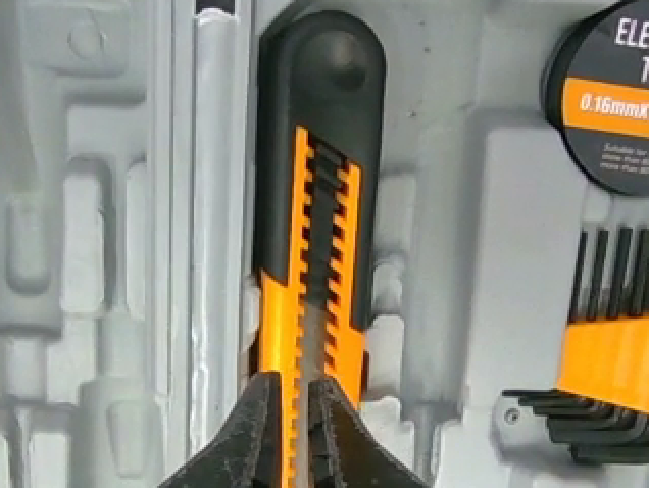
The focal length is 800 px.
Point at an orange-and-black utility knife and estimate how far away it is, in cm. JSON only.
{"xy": [323, 66], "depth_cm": 16.8}
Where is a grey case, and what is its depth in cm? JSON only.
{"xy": [101, 342], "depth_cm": 19.3}
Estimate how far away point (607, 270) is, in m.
0.191
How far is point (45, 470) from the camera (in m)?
0.197
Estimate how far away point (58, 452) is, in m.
0.196
